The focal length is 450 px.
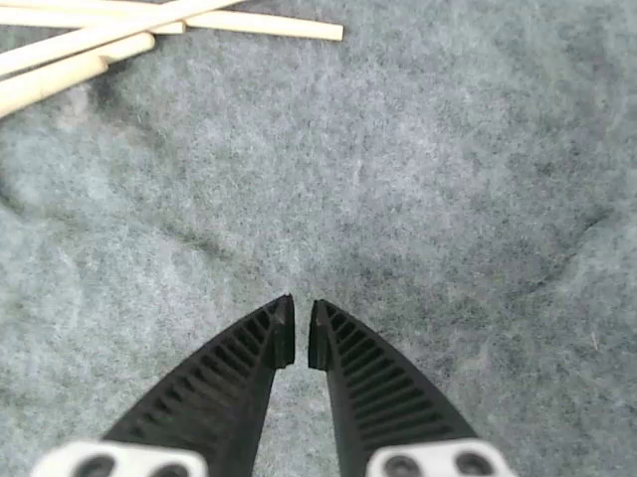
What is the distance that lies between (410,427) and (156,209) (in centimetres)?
10.9

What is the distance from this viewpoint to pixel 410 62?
151 mm

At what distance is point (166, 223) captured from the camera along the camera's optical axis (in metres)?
0.151

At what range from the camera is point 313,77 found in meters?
0.152

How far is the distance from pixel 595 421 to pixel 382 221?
0.093 metres

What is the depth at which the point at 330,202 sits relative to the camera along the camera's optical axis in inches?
5.92

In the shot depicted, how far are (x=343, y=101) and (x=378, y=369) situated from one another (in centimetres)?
9.1

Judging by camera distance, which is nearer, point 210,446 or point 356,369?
point 210,446

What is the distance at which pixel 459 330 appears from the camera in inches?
5.75

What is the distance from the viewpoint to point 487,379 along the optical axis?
0.475 ft

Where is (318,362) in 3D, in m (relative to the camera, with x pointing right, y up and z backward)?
(-0.003, -0.031, -0.115)

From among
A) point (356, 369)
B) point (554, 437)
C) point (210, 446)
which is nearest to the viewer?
point (210, 446)

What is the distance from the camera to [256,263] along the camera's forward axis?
0.149m

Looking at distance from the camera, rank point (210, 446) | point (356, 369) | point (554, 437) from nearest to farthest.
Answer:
1. point (210, 446)
2. point (356, 369)
3. point (554, 437)

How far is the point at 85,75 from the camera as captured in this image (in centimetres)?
15.2

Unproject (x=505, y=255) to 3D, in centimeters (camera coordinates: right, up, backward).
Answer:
(5.8, -0.5, -14.7)

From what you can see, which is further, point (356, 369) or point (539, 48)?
point (539, 48)

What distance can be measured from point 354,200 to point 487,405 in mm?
79

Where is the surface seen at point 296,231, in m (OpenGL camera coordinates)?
(-0.011, 0.003, -0.150)

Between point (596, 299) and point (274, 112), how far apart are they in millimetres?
122

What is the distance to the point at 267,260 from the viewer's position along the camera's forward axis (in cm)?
14.9

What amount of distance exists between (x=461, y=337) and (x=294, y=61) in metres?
0.108

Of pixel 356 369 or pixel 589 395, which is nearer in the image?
pixel 356 369
